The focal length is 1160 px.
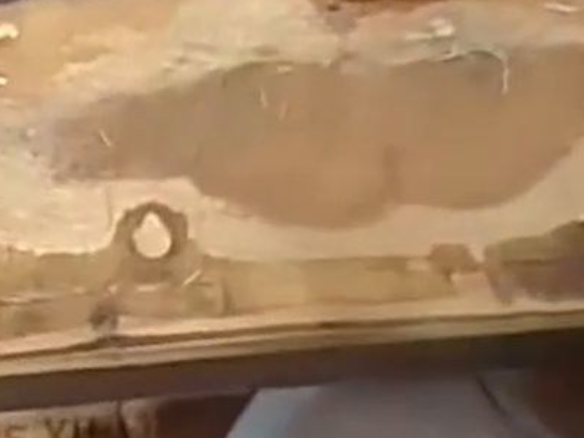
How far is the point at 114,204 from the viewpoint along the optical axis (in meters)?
0.421

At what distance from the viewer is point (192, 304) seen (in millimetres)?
400

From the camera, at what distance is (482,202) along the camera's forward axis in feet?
1.388

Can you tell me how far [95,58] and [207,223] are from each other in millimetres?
87

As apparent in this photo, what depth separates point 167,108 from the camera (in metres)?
0.443

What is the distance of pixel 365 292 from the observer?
15.95 inches

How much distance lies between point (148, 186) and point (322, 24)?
3.91 inches

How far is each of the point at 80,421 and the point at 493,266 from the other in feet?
2.542

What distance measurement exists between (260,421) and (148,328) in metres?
0.106

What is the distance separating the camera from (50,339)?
0.394 meters

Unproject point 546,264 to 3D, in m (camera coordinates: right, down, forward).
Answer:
(0.088, 0.016, 0.409)

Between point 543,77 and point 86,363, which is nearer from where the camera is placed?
point 86,363

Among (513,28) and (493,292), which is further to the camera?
(513,28)

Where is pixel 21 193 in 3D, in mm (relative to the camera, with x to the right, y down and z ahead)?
(-100, -9, 422)

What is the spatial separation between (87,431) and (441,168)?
0.751 metres

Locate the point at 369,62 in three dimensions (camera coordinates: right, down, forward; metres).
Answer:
(0.030, -0.061, 0.451)

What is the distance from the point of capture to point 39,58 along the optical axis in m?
0.451

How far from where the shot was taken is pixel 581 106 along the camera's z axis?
1.456 ft

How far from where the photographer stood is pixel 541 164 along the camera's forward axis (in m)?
0.431

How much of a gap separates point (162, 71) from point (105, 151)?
1.63 inches

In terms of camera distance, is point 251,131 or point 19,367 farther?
point 251,131
